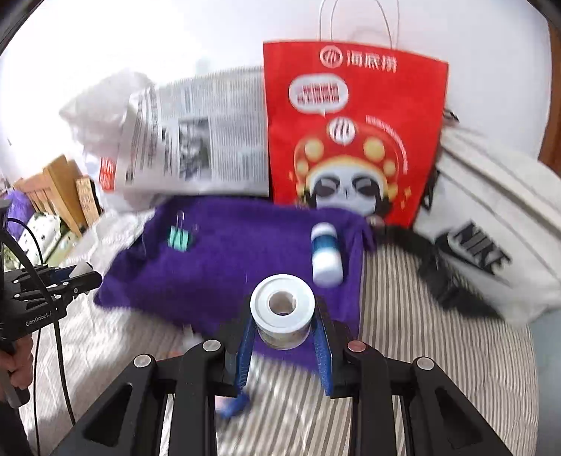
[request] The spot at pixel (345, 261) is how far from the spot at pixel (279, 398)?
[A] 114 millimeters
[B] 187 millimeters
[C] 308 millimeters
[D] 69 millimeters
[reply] B
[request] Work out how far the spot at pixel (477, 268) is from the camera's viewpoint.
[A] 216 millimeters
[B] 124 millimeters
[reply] A
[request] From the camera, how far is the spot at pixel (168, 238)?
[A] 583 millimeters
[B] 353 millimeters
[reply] B
